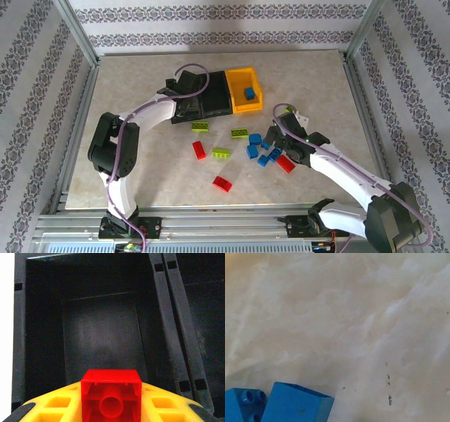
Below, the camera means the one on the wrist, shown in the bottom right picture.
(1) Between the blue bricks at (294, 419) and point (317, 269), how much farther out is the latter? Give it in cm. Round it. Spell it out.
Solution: six centimetres
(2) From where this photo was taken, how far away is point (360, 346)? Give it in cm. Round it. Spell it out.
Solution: nineteen centimetres
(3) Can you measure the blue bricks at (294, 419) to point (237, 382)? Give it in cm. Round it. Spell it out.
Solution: seven centimetres
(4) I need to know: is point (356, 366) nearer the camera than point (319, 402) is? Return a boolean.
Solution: false
